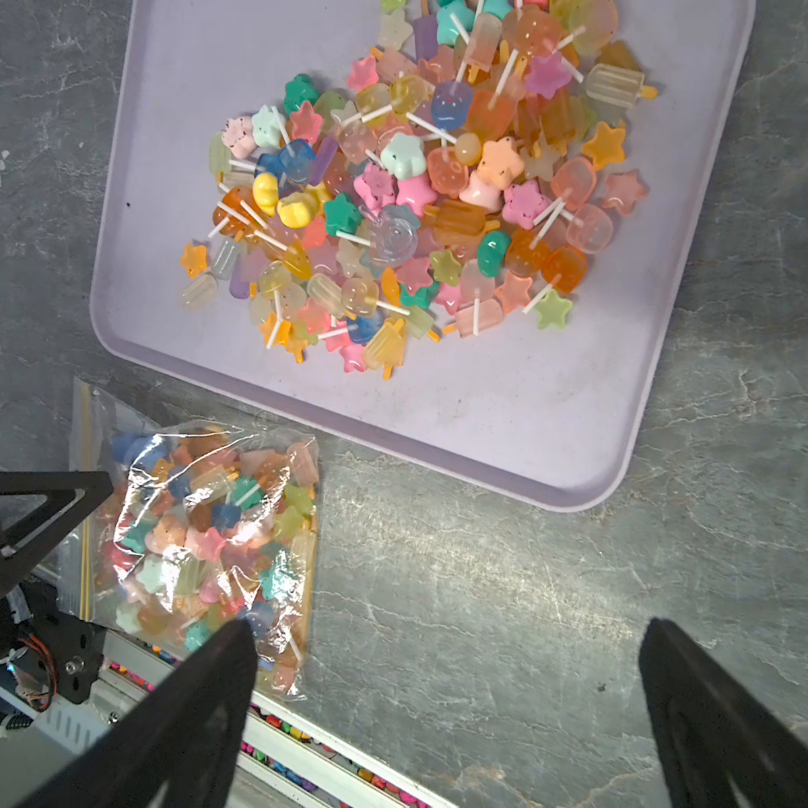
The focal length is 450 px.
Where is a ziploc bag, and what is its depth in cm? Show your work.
Position in the image: (191, 553)
Opposite edges: (160, 649), (213, 422)
Size in the image = sqrt((213 - 160)^2 + (649 - 422)^2) = 233 px
True size: about 16.3 cm
Distance = focal length * true size / size in the image = 450 * 16.3 / 233 = 31.5 cm
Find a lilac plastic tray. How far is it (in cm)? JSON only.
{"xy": [514, 408], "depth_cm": 25.9}
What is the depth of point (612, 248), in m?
0.241
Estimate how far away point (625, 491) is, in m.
0.247
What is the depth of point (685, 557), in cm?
24.1
